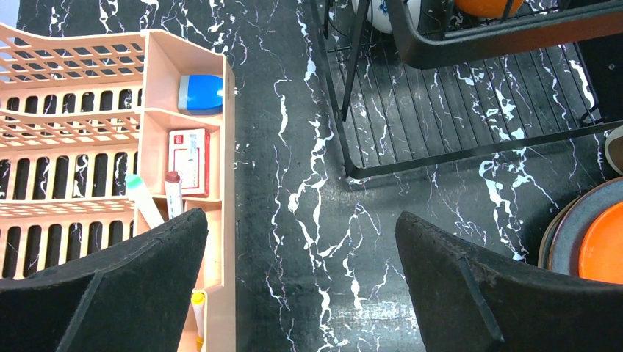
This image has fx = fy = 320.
[request] if the hand moves 2.1 cm straight ahead, does it still fall short of the orange bowl @ (x=600, y=263)
Return a boolean.
[reply] true
[request] Gripper needs to go left or right to reach the orange bowl @ (x=600, y=263)?
[reply] right
